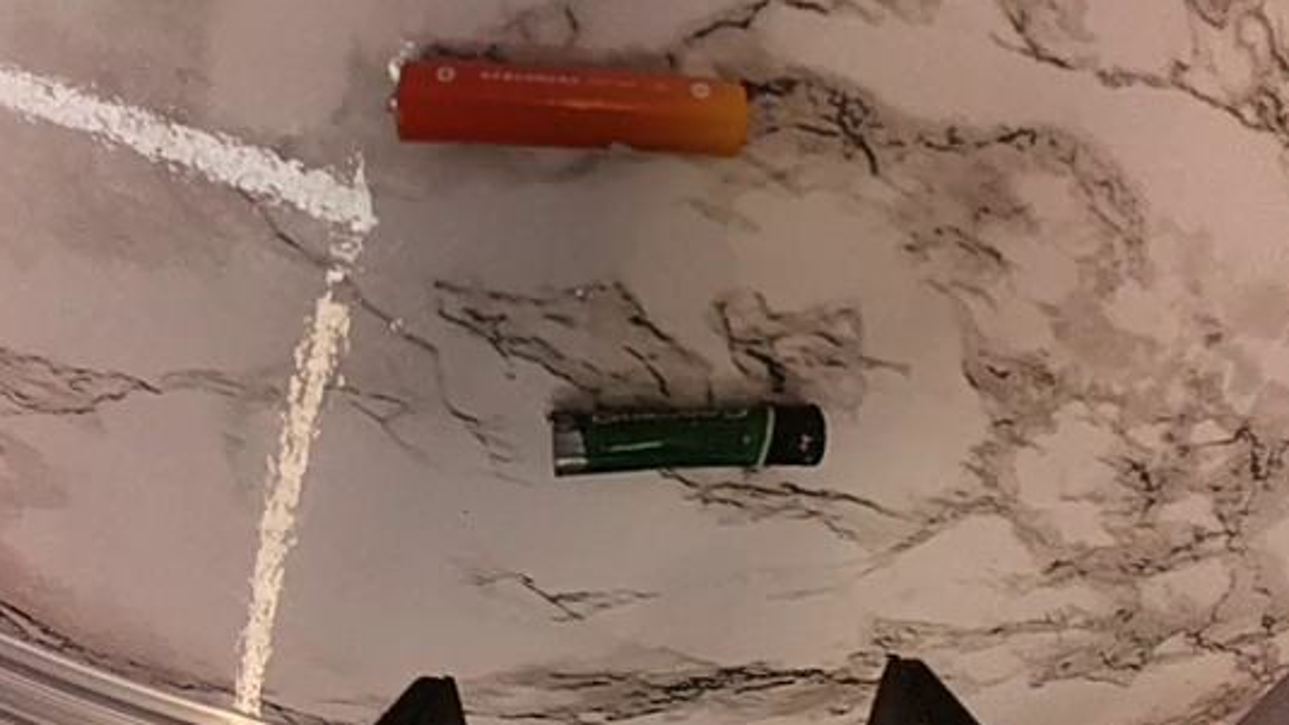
direction to move the orange-red battery located at 490,104 to reach the dark green battery located at 736,437, left or right: right
the on-screen vertical direction for getting the orange-red battery located at 490,104 to the dark green battery located at 736,437 is down
